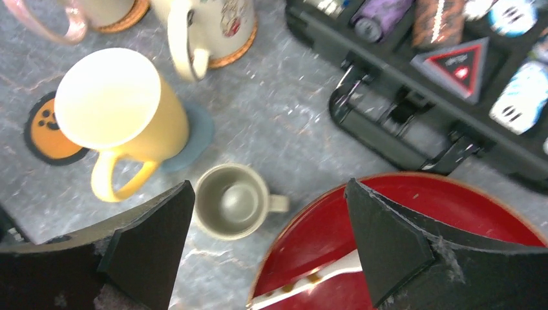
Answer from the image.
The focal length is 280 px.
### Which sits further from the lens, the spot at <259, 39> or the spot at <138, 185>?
the spot at <259, 39>

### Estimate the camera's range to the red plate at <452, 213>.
27.9 cm from the camera.

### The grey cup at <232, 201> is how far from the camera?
It's 28.5 cm away.

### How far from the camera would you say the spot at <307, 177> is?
Roughly 29.5 cm.

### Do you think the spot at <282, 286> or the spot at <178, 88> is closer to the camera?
Pretty sure it's the spot at <282, 286>.

